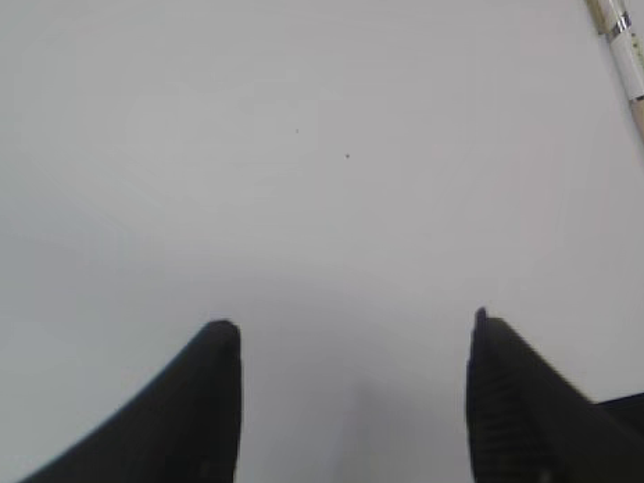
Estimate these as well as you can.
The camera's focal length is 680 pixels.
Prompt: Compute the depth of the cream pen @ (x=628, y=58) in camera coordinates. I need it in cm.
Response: roughly 31.0 centimetres

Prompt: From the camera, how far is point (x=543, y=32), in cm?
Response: roughly 31.6 centimetres

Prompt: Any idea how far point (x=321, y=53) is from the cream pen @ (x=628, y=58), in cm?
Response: roughly 14.3 centimetres

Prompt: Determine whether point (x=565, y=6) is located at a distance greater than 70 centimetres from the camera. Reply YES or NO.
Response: NO

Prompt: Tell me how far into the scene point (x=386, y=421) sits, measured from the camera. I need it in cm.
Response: roughly 31.0 centimetres

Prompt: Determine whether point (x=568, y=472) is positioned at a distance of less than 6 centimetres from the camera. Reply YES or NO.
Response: NO

